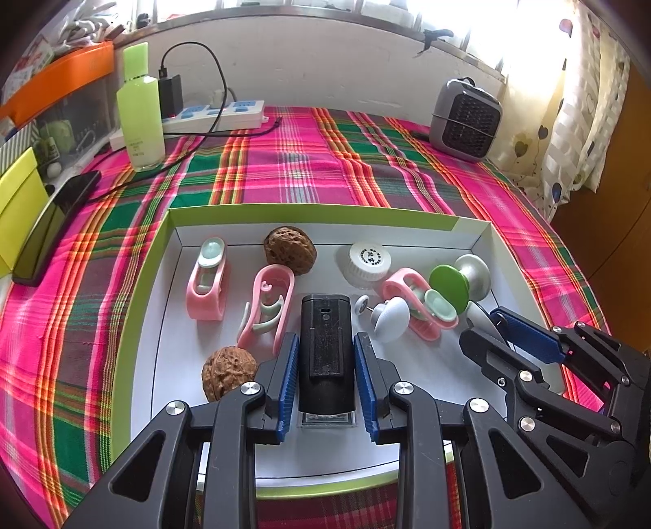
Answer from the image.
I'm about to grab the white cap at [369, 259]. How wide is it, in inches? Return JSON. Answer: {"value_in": 1.0}
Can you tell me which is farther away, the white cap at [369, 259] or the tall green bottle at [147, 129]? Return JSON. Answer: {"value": "tall green bottle"}
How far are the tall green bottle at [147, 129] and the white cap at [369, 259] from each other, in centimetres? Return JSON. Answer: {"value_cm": 26.5}
